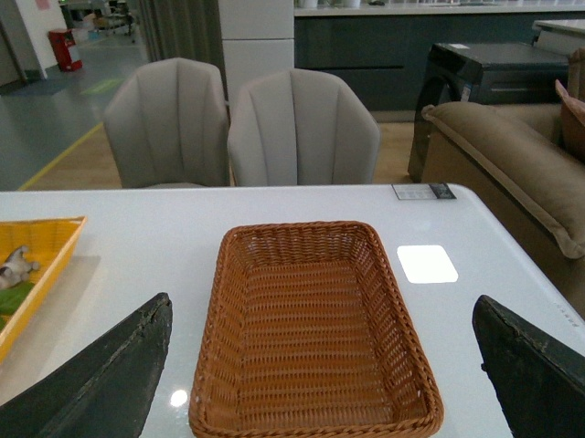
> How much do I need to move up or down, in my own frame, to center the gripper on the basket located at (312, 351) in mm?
down: 302 millimetres
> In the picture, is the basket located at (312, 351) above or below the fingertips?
below
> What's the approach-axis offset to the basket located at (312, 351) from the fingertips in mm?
241 millimetres
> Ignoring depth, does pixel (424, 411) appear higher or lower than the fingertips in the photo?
lower
